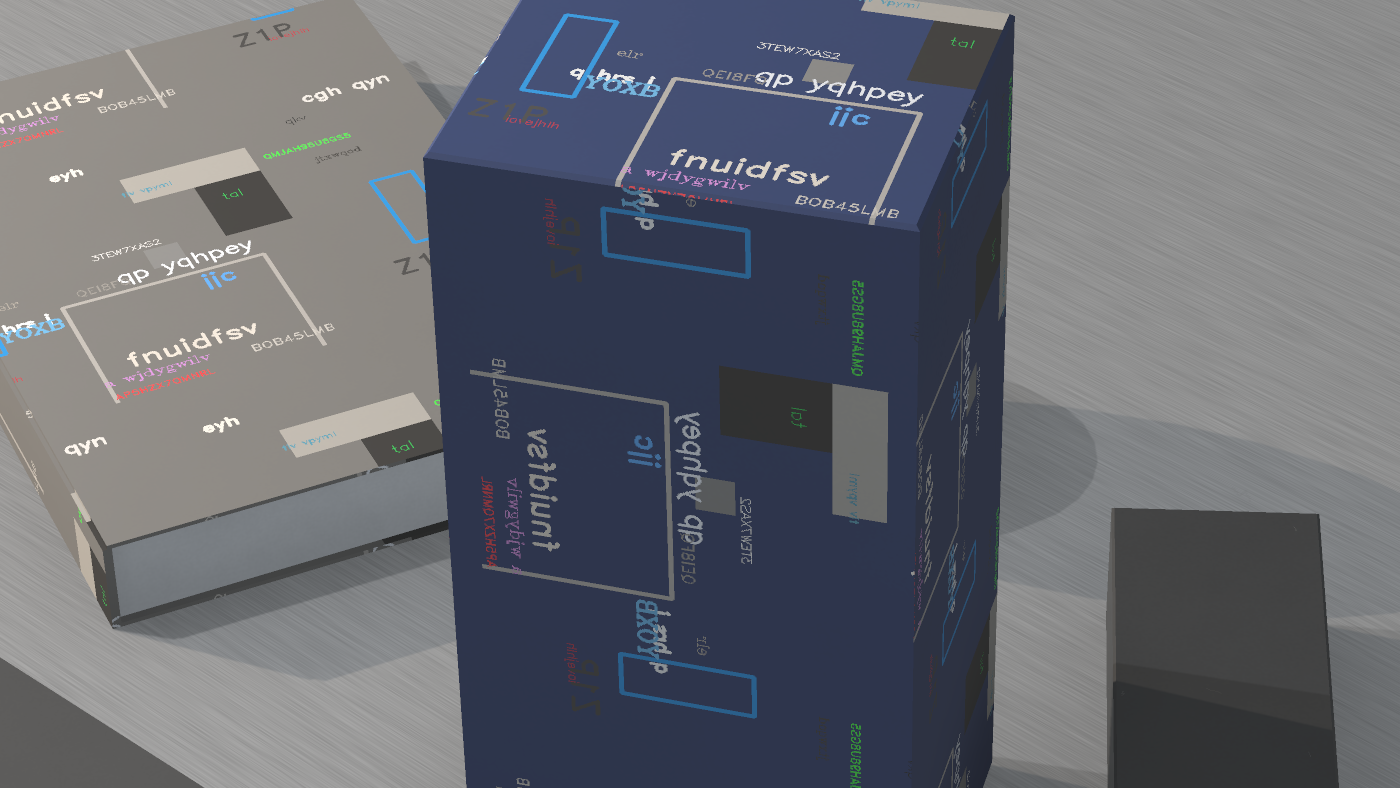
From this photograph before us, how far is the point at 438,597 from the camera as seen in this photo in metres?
0.900

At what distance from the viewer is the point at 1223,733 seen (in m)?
0.817

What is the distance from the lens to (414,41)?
42.40 inches

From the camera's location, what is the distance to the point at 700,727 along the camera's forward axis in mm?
775

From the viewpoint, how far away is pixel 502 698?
0.785 meters

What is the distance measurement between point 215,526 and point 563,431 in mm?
170

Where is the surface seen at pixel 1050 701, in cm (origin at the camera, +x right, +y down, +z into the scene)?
(7.2, 6.3, 87.0)

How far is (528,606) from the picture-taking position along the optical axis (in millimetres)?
770

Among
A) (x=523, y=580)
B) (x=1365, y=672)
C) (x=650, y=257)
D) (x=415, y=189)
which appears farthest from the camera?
(x=415, y=189)

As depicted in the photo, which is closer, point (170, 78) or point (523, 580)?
point (523, 580)

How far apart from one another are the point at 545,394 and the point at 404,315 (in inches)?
8.23

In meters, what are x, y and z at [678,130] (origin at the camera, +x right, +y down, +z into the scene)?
(-0.004, -0.045, 0.720)

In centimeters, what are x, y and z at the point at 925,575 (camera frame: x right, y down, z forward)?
(4.0, 3.2, 75.0)

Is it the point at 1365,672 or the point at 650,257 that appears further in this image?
the point at 1365,672

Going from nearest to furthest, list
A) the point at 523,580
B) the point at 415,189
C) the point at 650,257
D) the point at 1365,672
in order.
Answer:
the point at 650,257 → the point at 523,580 → the point at 1365,672 → the point at 415,189

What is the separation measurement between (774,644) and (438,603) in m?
0.156

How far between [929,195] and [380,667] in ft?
0.740

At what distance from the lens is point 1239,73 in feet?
3.471

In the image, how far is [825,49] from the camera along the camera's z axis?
0.740m

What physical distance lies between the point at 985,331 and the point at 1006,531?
0.495 feet

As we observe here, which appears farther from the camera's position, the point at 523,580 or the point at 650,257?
the point at 523,580

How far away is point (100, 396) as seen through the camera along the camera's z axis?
36.30 inches

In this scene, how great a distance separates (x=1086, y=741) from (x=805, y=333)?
176mm
